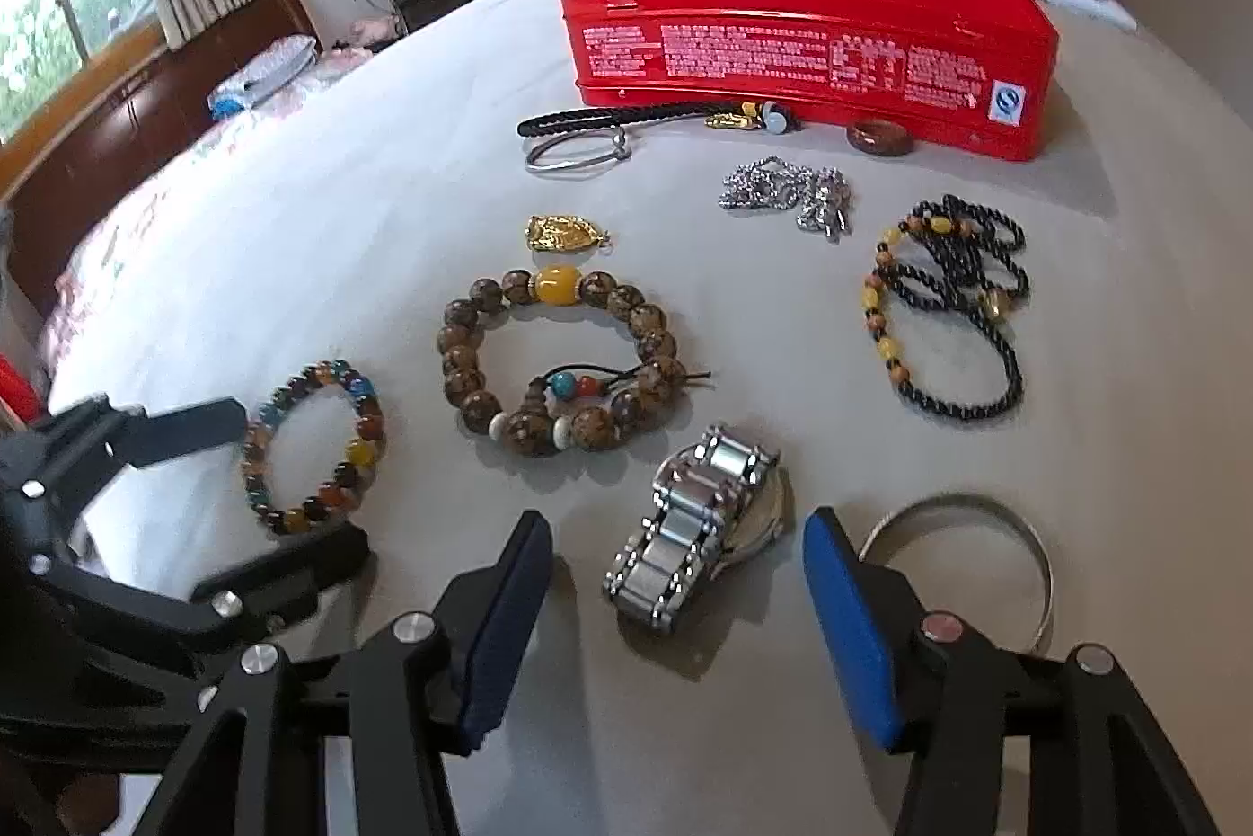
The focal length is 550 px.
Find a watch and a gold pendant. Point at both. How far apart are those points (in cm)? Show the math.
Watch: at (722, 490), depth ≈ 11.4 cm
Gold pendant: at (548, 235), depth ≈ 19.1 cm
Gap in the image plane ≈ 9.5 cm
Depth gap = 19.1 − 11.4 = 7.7 cm
Straight-line distance = √(gap in the image plane² + depth gap²) = √(9.5² + 7.7²) = 12.2 cm
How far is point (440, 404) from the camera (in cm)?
15.5
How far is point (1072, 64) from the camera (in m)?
0.302
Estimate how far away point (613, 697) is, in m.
0.103
